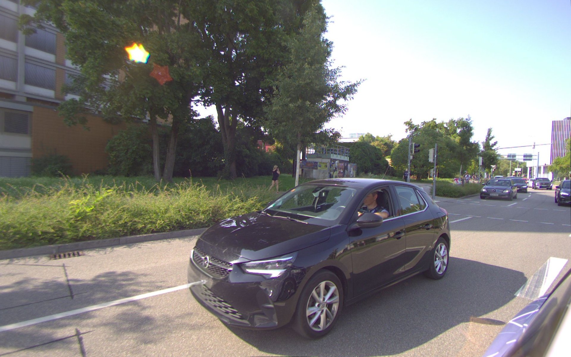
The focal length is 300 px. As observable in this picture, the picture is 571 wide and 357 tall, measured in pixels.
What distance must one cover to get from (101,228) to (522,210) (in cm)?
1632

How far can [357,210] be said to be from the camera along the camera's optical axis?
4665mm

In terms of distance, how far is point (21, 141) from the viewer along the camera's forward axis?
1904cm

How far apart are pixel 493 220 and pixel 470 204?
5.67m

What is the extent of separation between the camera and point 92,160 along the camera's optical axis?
883 inches

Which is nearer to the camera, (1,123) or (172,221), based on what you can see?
(172,221)

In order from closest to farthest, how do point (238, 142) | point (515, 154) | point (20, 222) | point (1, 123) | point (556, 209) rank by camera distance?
1. point (20, 222)
2. point (556, 209)
3. point (1, 123)
4. point (238, 142)
5. point (515, 154)

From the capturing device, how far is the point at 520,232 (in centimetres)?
781

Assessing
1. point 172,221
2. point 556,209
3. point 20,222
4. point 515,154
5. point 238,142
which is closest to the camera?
point 20,222

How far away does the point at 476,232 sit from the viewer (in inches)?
306

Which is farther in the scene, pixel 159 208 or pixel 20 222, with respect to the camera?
pixel 159 208

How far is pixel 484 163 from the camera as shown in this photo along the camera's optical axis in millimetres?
32693

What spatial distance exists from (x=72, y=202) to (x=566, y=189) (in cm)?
2220

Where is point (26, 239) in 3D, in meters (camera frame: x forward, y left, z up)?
(5.55, 4.81, -1.16)

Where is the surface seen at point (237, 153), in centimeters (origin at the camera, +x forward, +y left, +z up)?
(2562, 382, 182)

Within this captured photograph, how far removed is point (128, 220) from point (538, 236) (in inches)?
392

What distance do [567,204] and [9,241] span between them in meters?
23.3

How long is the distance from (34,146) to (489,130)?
1619 inches

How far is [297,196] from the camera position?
4381mm

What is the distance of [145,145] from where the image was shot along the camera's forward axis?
75.9ft

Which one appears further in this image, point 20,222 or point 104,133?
point 104,133

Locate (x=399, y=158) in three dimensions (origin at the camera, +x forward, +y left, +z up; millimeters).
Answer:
(42669, -17015, 2379)

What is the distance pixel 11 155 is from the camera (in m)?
18.5
